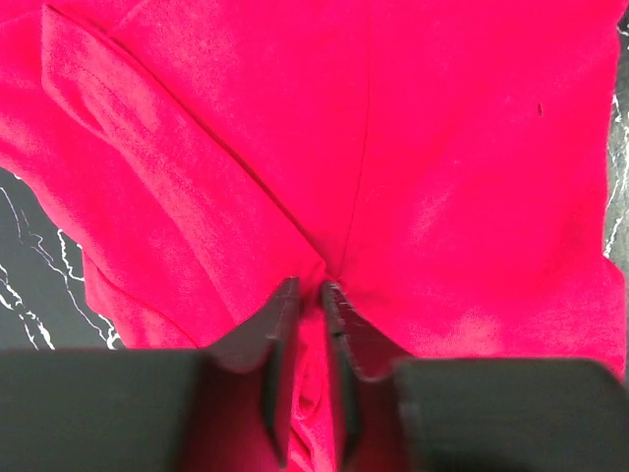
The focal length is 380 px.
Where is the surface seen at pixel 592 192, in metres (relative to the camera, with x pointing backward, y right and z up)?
(-0.130, 0.095, 0.016)

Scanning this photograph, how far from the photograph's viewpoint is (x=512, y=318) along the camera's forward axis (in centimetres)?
14.4

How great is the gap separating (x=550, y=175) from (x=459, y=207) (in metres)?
0.032

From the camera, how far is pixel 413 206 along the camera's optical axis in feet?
0.469

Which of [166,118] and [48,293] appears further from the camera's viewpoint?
[48,293]

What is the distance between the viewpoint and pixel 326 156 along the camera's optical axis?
14.6 centimetres

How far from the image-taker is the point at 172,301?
171mm

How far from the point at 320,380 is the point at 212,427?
5.11 inches

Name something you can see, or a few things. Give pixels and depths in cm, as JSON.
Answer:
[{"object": "red shirt", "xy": [414, 147], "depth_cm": 13.9}]

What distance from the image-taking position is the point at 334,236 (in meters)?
0.151

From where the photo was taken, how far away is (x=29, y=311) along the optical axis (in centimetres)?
21.0

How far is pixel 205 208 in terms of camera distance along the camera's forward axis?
0.151 meters

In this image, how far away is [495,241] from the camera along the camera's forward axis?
14.1 centimetres

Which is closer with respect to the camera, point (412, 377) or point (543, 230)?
point (412, 377)

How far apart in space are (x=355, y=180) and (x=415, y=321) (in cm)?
6.1

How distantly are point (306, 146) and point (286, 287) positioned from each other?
0.055 meters

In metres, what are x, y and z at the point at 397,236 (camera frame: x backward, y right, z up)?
(-0.147, 0.031, 0.001)

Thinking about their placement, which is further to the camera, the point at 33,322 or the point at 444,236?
the point at 33,322
